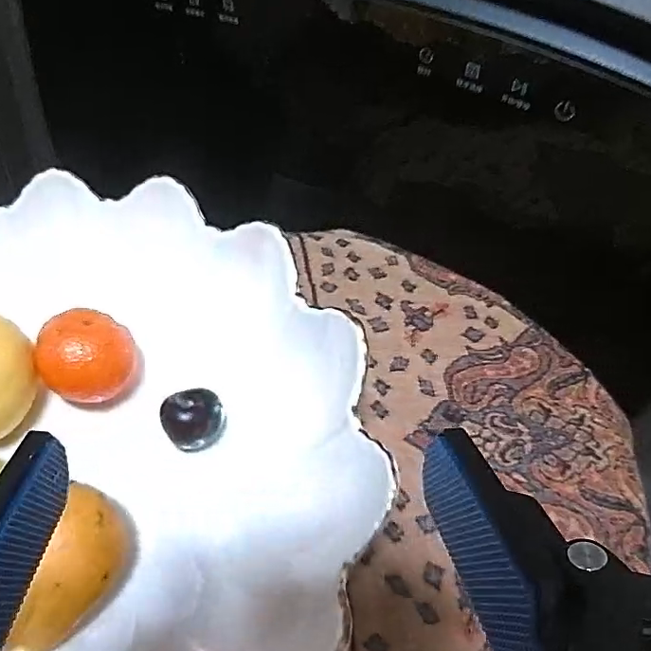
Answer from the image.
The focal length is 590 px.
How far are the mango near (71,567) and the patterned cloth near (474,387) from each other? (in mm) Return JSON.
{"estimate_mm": 209}
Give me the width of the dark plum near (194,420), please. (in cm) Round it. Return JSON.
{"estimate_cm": 3}
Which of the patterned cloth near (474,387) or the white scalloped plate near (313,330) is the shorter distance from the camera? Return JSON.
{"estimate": "white scalloped plate"}
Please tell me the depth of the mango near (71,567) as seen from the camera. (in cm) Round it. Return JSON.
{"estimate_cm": 19}
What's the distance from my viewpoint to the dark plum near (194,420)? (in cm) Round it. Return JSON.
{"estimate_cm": 25}
